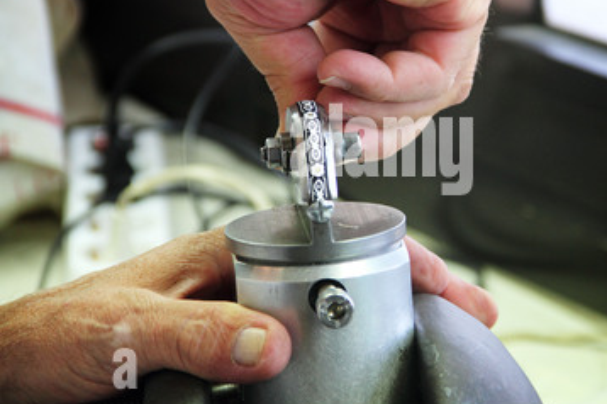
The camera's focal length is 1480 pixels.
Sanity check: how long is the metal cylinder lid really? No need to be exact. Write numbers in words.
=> sixty-one millimetres
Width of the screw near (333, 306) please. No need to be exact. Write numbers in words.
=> thirteen millimetres
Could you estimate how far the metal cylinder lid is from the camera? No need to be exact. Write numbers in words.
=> five hundred one millimetres
